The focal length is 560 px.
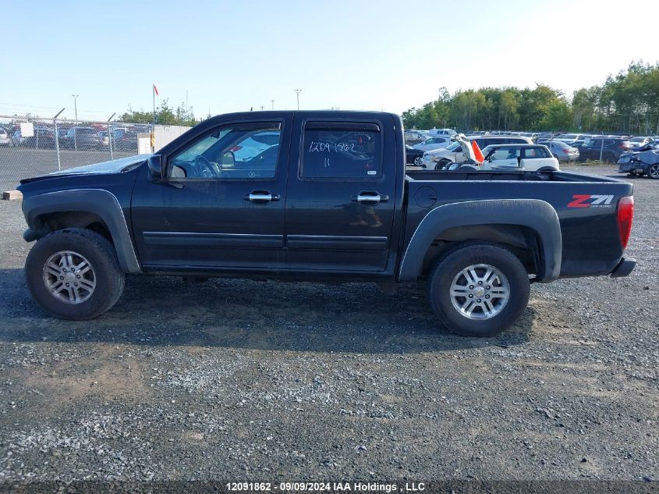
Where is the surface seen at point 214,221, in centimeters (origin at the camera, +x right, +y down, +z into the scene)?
(-101, -23, 494)

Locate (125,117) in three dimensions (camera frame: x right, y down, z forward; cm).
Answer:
(-1468, -934, 4025)

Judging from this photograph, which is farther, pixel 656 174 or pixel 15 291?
pixel 656 174

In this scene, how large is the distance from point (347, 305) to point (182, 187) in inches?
80.6

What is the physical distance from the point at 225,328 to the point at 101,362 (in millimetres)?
1118

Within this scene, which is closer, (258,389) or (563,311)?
(258,389)

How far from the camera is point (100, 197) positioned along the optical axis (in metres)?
4.98

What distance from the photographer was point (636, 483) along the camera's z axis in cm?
297

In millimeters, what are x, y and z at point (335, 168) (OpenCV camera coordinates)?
(55, -697, 4938)

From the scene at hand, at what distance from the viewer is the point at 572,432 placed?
3.47 meters

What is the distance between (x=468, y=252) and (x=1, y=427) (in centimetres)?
366

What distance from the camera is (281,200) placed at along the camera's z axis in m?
4.87

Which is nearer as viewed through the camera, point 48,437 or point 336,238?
point 48,437

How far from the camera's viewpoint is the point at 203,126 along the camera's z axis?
500 cm

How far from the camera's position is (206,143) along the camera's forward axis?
16.6 ft

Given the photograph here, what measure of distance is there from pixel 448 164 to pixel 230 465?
65.2 ft

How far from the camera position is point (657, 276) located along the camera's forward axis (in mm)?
7141

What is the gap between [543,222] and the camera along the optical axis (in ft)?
15.5

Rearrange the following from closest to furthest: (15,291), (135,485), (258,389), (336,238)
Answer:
(135,485) < (258,389) < (336,238) < (15,291)

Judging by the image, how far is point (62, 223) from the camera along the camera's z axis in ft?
17.6

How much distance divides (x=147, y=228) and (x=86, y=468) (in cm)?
247

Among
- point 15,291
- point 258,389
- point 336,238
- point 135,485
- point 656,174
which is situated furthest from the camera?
point 656,174

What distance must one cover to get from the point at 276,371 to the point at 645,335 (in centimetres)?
339
